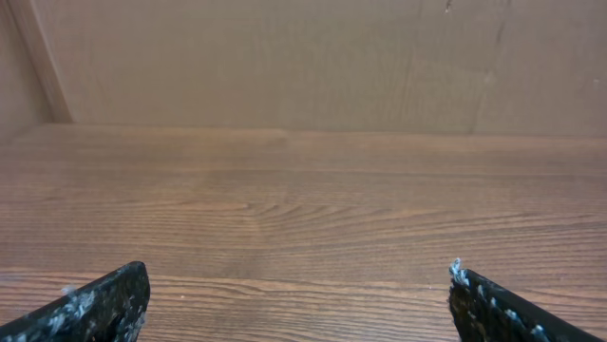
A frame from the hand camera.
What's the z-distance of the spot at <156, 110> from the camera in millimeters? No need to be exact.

~622 millimeters

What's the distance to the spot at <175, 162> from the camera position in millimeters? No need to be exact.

~498 millimeters

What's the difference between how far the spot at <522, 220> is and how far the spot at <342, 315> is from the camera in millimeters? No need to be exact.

~111 millimeters

